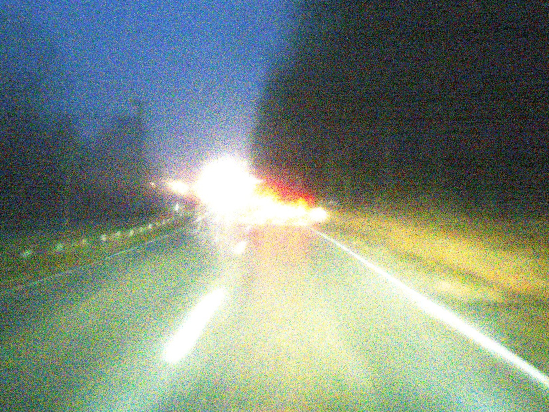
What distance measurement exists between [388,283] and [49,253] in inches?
353

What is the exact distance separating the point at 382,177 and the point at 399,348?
31.8 metres

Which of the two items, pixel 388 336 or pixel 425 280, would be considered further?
pixel 425 280

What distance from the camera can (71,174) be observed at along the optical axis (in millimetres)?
17160

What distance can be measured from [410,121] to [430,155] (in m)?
2.41

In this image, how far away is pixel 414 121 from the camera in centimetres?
2642

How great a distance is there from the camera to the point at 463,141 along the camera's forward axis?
21998mm

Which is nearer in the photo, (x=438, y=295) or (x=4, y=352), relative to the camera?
(x=4, y=352)

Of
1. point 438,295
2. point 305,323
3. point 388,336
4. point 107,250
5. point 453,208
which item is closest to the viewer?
point 388,336

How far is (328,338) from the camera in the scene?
6.76m

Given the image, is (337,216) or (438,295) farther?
(337,216)

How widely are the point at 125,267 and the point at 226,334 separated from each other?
7221 mm

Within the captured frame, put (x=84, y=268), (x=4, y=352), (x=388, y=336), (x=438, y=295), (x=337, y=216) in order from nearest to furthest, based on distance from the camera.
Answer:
1. (x=4, y=352)
2. (x=388, y=336)
3. (x=438, y=295)
4. (x=84, y=268)
5. (x=337, y=216)

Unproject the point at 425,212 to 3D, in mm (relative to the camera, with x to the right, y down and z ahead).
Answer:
(7109, 284, 26687)

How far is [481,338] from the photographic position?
22.3ft

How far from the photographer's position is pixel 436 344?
6497 millimetres

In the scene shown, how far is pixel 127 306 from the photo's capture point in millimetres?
8513

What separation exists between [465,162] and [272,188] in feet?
34.4

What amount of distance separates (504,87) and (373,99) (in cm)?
2330

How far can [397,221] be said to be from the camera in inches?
969

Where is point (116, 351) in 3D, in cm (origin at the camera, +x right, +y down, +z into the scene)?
(-166, 146, 609)

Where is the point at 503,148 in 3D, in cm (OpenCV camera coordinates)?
(812, -196, 2008)

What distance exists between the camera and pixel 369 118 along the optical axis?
41.0 m
